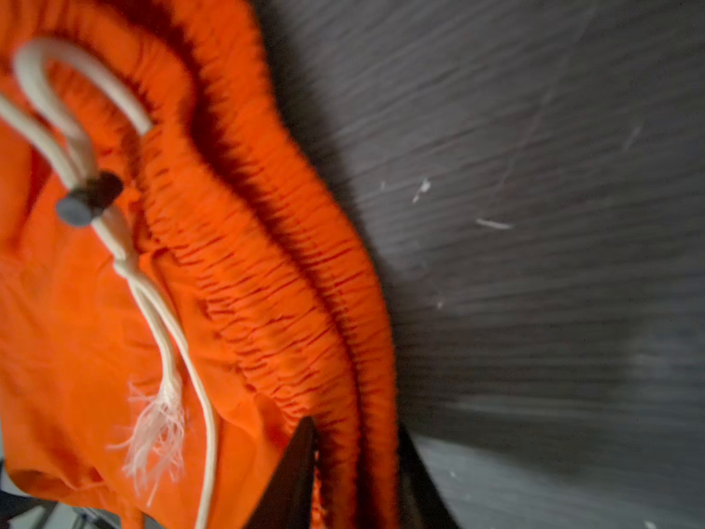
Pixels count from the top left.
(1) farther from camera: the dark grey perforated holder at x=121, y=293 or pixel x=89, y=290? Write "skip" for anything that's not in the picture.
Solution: skip
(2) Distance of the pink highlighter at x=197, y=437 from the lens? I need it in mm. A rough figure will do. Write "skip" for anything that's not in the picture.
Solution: skip
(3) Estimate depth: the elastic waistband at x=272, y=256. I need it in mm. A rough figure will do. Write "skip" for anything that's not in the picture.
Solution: Approximately 86 mm.
